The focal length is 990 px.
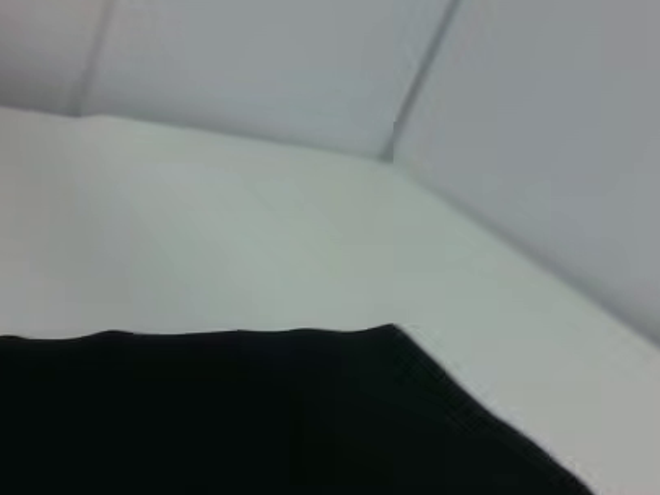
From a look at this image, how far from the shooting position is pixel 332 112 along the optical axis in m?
1.069

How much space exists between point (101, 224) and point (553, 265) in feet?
1.665

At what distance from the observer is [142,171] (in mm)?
813

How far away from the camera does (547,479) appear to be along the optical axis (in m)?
0.592

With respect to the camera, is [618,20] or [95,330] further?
[618,20]

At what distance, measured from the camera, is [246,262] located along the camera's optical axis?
0.726 metres

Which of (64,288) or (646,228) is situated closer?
(64,288)

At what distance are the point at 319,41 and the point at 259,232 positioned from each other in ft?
0.982

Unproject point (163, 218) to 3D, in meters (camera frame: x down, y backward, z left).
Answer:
(-0.022, -0.740, 0.125)

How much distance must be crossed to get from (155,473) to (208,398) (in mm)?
80

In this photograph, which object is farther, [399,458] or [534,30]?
[534,30]

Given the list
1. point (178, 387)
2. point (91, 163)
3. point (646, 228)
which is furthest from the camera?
point (646, 228)

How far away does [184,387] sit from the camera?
531mm

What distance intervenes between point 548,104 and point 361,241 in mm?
289

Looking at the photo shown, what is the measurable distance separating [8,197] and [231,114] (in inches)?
14.00

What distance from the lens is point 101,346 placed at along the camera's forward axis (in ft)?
1.759

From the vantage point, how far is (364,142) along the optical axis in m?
1.124

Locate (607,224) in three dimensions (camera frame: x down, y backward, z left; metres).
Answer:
(-0.022, -0.980, -0.268)

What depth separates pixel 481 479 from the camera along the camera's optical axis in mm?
564

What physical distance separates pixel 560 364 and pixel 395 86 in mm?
434

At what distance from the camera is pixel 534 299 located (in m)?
0.902

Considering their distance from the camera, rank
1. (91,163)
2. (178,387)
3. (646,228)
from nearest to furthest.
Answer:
(178,387), (91,163), (646,228)

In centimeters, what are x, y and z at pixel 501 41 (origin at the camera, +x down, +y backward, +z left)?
(-21.9, -106.7, -18.1)
